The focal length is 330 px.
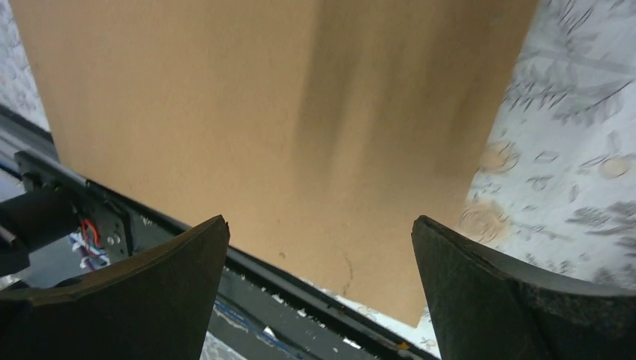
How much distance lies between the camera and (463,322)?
0.315 feet

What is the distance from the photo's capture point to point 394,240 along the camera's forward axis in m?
0.21

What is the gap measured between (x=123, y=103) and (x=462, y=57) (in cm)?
26.6

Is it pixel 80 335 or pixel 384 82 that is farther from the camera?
pixel 384 82

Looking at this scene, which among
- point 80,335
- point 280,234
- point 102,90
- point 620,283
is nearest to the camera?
point 80,335

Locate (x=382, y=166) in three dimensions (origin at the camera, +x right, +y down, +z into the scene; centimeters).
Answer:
(3.6, -1.0, 19.2)

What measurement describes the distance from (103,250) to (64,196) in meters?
0.08

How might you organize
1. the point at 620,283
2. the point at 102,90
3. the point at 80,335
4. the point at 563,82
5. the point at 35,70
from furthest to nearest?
1. the point at 35,70
2. the point at 102,90
3. the point at 620,283
4. the point at 563,82
5. the point at 80,335

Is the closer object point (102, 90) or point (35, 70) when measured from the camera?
point (102, 90)

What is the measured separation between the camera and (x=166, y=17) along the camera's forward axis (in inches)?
8.59

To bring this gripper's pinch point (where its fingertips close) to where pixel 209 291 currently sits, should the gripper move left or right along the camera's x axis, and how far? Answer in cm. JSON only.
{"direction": "left", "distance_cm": 4.2}

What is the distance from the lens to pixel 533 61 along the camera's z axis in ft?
0.45

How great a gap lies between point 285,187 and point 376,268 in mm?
85

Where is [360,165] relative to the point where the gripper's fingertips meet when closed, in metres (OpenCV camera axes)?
(0.025, -0.029, 0.049)

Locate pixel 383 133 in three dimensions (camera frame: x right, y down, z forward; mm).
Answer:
(35, -28, 182)

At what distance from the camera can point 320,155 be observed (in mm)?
208

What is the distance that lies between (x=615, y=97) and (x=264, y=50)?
17.3 cm

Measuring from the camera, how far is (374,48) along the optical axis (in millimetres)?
164

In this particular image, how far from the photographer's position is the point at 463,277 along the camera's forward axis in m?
0.10

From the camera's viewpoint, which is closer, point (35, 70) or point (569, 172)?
point (569, 172)

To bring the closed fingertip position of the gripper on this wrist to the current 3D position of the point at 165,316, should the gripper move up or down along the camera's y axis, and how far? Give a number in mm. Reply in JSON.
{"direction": "down", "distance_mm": 19}

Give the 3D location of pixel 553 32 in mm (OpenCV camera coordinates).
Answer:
(95, -62, 131)

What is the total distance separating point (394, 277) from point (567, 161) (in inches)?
4.81

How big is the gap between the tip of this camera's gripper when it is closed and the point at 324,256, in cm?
10.0

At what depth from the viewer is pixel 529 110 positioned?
0.480ft

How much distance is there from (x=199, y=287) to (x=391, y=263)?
0.14m

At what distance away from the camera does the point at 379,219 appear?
8.16 inches
